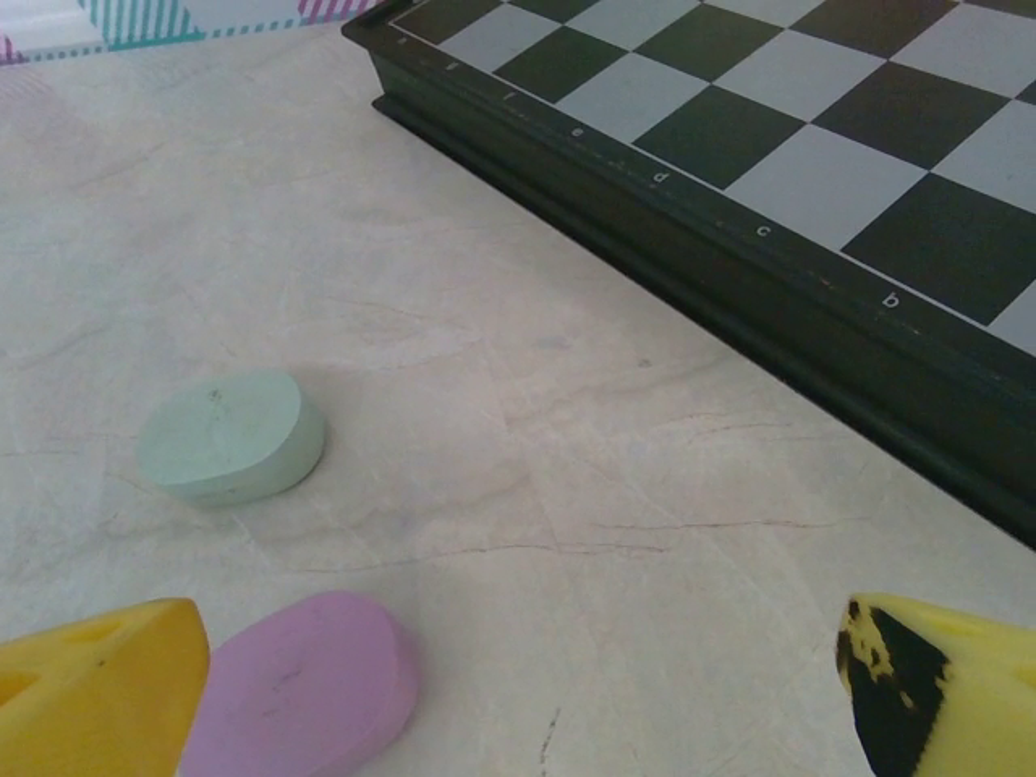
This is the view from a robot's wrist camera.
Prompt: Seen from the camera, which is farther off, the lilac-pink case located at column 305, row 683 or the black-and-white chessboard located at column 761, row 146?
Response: The black-and-white chessboard is further away.

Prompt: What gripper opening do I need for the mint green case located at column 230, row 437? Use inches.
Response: About 2.4 in, judging by the image.

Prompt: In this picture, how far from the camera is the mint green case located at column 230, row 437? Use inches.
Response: The depth is 7.9 in.

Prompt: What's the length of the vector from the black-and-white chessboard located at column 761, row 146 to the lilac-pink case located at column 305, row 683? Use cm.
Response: Roughly 20.2 cm.

